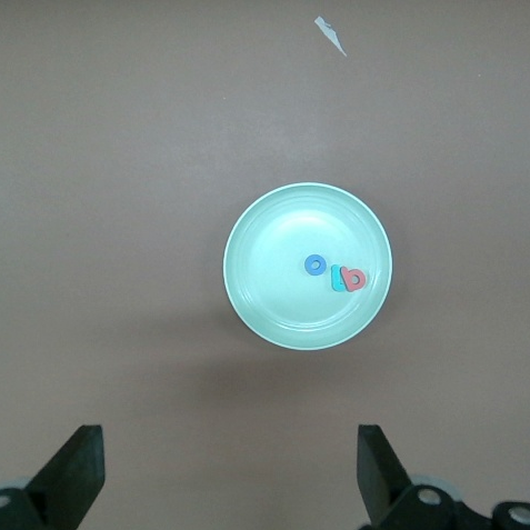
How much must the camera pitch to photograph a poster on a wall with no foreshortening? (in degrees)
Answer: 84 deg
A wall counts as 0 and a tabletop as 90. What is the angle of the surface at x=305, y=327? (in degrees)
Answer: 63 deg
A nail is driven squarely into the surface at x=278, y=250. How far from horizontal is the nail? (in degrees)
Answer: 89 deg
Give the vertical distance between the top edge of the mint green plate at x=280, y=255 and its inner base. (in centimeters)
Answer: 2.1 cm
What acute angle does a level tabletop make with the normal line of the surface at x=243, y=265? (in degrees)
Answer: 62 deg
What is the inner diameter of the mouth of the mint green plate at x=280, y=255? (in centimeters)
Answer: 18.6 cm
